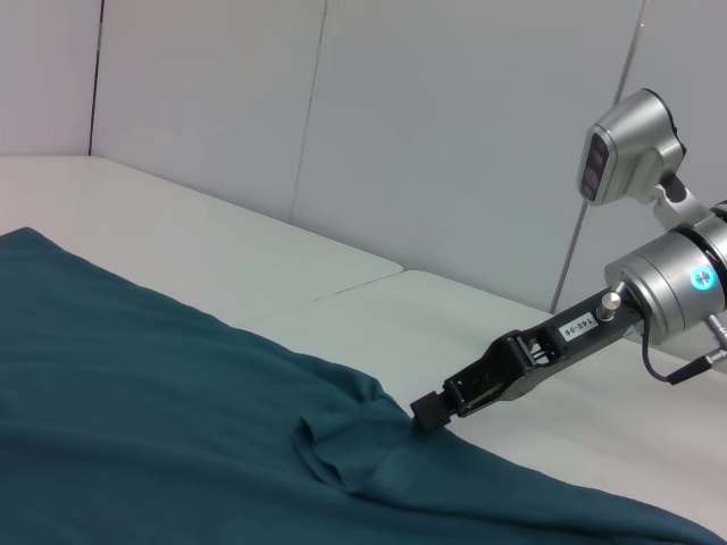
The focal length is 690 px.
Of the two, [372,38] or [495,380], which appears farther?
[372,38]

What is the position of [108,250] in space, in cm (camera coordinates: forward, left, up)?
(70.6, 25.1, 2.7)

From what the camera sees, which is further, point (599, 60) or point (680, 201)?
point (599, 60)

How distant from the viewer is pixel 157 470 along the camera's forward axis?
367mm

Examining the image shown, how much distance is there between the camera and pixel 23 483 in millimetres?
340

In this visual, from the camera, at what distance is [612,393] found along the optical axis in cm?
61.5

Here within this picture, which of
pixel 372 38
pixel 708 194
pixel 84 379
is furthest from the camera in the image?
pixel 372 38

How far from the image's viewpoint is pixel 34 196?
83.3 cm

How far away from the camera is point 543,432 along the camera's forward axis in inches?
20.30

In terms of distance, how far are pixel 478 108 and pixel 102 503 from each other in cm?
63.2

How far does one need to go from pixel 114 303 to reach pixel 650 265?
0.406m

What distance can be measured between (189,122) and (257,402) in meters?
0.675

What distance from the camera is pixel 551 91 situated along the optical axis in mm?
777

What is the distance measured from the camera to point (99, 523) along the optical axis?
32.4 centimetres

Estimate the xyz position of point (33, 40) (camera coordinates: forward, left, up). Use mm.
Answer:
(984, 453, 334)

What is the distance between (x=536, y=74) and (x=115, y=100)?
2.150ft

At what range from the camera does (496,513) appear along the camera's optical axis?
0.389m

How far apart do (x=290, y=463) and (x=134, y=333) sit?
0.196 m

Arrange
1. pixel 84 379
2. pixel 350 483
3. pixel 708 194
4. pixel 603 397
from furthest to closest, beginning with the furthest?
1. pixel 708 194
2. pixel 603 397
3. pixel 84 379
4. pixel 350 483

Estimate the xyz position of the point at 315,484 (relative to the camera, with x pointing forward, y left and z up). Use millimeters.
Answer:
(375, 22, -112)

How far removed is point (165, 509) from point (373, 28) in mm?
685

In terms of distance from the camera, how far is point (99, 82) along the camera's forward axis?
109.2cm

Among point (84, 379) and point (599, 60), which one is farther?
point (599, 60)
